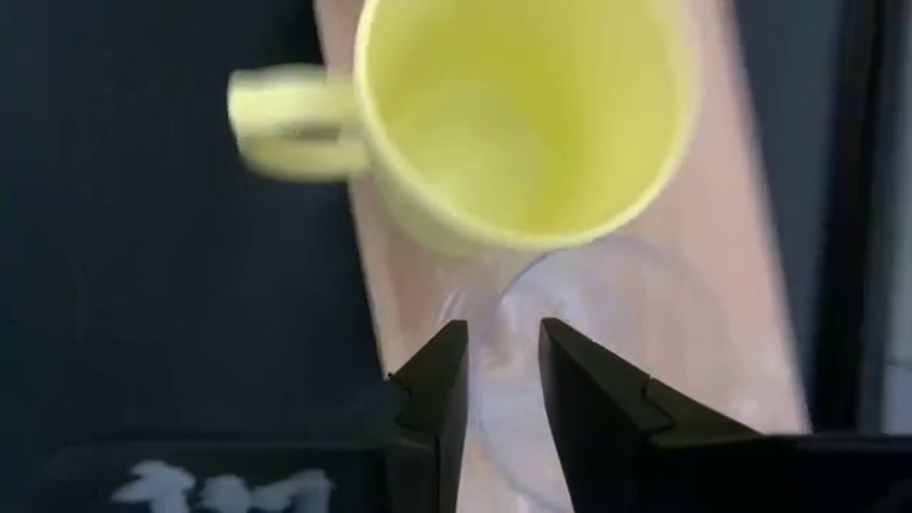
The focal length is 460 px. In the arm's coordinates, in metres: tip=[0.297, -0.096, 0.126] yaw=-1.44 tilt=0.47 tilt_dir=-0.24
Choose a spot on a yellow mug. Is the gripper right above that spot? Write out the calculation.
Yellow mug: at (510, 113)
Where the gripper would land: (433, 311)
Offset right in the picture: about 0.024 m
Offset up in the picture: about 0.084 m
Picture right, in the arm's axes = (cos(yaw), sin(yaw)) = (cos(-1.44), sin(-1.44)) = (0.130, -0.991)
Picture up, in the arm's axes = (-sin(yaw), cos(yaw)) = (0.991, 0.130)
Move = offset right * picture right + offset up * picture up = 0.024 * (0.130, -0.991) + 0.084 * (0.991, 0.130) = (0.086, -0.013) m
Goal = tip + move = (0.297, -0.096) + (0.086, -0.013) = (0.383, -0.109) m
Distance to move = sqrt(0.086^2 + (-0.013)^2) = 0.087 m
Lined up (within 0.02 m)? 0.087 >= 0.02, so no
